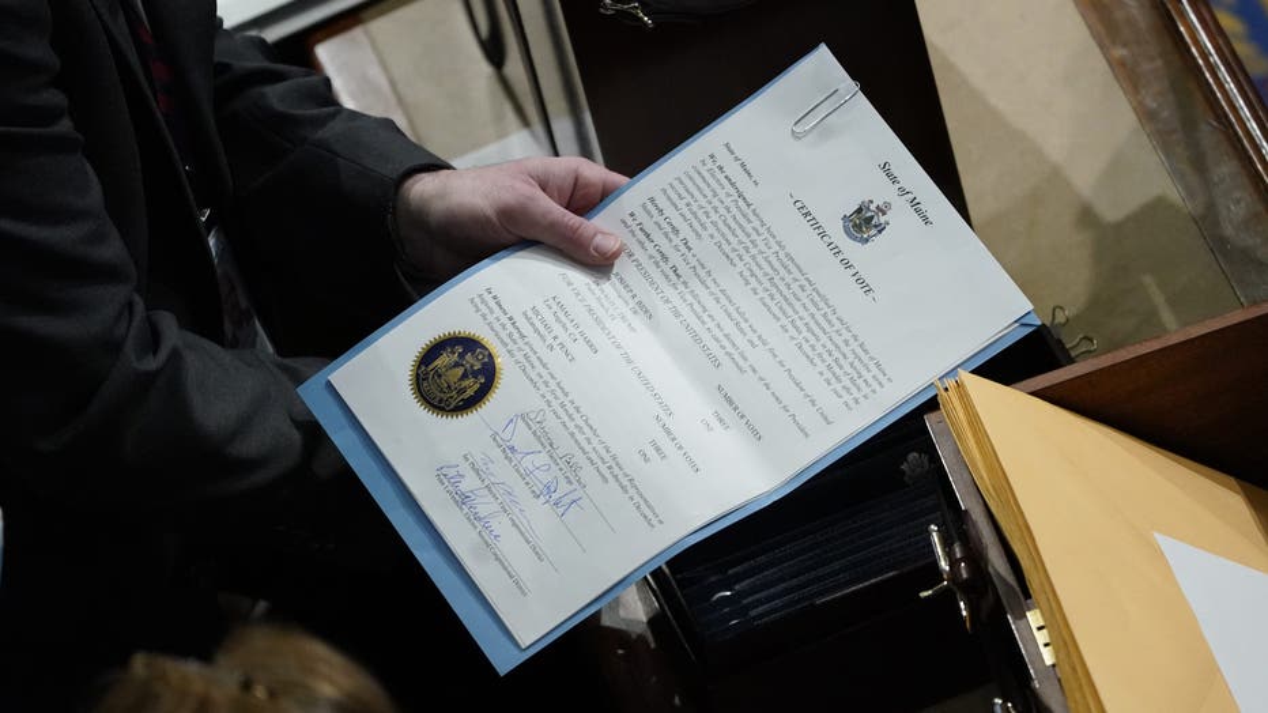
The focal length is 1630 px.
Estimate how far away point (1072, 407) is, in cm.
87.0
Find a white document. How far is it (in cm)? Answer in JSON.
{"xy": [678, 351], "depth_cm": 97.3}
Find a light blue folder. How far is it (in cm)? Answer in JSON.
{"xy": [436, 543], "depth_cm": 96.2}
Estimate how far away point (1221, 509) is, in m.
0.879
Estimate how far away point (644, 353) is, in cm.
97.2
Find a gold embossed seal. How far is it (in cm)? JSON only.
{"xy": [455, 374], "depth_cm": 98.1}
